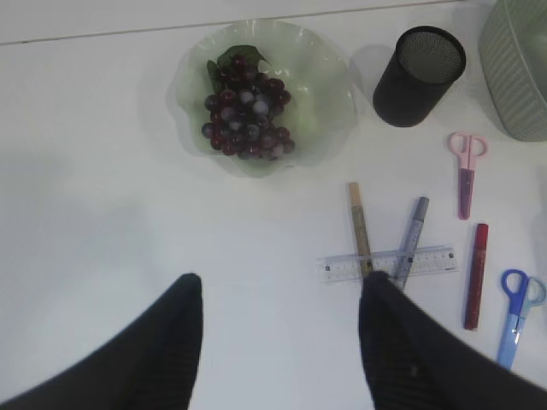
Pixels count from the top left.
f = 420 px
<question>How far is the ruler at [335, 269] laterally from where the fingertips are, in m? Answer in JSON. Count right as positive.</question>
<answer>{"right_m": 0.068}</answer>
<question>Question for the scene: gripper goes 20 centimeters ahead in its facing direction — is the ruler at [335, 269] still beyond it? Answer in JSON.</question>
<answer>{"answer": true}</answer>
